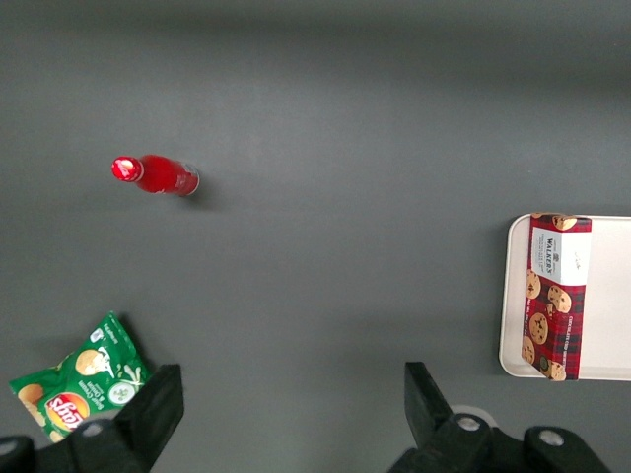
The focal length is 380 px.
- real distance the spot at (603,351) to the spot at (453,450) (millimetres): 697
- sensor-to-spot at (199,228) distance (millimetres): 619
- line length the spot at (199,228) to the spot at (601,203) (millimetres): 644
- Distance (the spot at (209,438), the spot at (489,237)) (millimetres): 577
